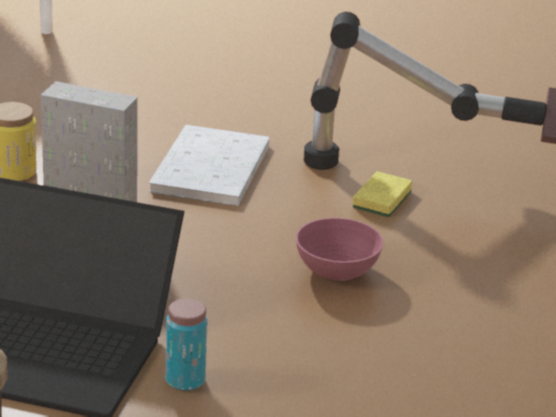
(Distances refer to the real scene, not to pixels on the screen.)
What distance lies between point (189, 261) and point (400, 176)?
510 mm

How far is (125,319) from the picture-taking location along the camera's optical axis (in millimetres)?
2517

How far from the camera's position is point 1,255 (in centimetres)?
256.9

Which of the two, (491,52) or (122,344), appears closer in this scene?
(122,344)

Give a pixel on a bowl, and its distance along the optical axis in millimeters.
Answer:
[339,248], 2760 millimeters

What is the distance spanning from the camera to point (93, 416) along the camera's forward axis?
2.330 m

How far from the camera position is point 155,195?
9.581ft

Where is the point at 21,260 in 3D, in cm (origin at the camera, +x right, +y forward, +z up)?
(-41.2, 256.2, -8.3)

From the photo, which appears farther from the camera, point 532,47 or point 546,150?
point 532,47

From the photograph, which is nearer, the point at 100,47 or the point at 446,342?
the point at 446,342

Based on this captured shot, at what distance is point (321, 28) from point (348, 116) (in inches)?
17.92

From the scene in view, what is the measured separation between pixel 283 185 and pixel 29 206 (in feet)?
1.903

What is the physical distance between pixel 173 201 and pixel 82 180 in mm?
180

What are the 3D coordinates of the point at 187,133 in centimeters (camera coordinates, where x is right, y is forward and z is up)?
(-17.6, 310.1, 14.6)

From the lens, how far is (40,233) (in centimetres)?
256.1

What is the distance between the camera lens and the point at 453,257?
2.779m

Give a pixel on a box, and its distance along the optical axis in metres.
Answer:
(89, 141), 2.780 metres

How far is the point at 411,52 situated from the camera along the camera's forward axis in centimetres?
354.3

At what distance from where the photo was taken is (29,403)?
2.351m
